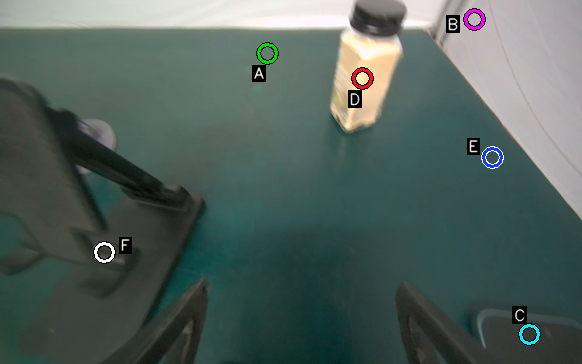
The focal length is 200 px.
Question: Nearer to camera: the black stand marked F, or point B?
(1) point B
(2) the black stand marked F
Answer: 2

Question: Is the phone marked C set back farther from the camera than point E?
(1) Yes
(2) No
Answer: 2

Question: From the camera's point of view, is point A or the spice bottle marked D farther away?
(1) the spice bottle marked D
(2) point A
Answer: 2

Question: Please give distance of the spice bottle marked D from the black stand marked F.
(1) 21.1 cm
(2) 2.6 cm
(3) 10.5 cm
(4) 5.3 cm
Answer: 1

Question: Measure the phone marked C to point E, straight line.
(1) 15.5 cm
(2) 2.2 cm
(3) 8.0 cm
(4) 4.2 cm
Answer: 1

